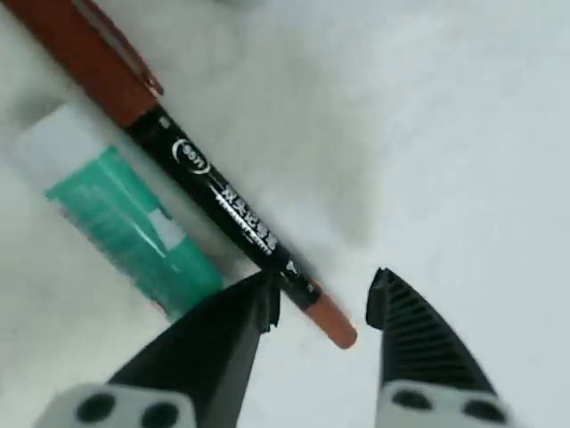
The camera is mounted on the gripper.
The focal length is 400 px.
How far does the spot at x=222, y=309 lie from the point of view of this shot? Approximately 4.3 inches
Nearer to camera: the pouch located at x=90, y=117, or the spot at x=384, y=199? The camera can't see the pouch from here.
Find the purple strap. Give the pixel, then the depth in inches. I can't see the purple strap here.
